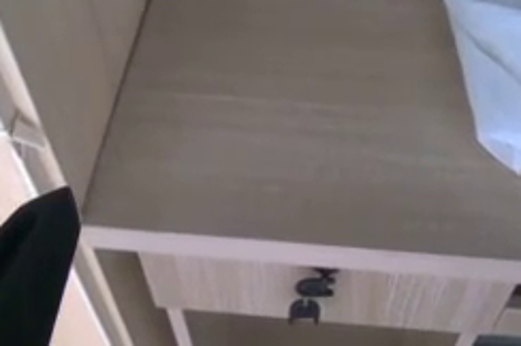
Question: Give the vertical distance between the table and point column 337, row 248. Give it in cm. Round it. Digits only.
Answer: 0

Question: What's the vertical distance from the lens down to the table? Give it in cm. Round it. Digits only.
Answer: 41

